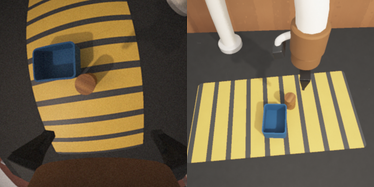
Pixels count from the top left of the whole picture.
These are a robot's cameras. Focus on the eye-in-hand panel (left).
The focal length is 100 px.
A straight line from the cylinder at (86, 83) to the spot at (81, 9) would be 17.9 cm long.
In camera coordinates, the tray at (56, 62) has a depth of 21.0 cm.
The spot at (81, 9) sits 18.0 cm from the camera.
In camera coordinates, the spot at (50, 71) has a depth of 21.6 cm.
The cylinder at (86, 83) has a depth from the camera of 16.3 cm.
